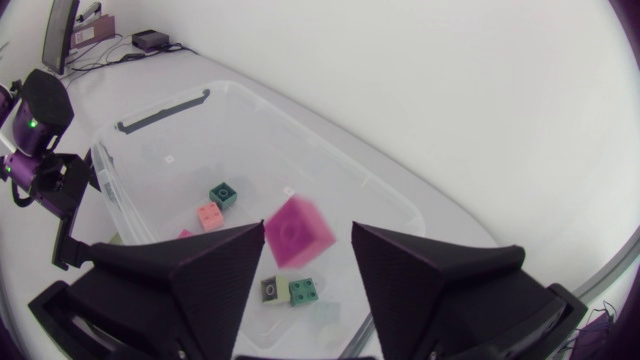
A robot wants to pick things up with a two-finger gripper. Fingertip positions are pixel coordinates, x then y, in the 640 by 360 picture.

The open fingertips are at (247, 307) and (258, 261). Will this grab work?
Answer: No

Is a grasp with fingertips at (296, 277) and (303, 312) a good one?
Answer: Yes

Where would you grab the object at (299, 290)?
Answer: [[287, 273], [288, 315]]

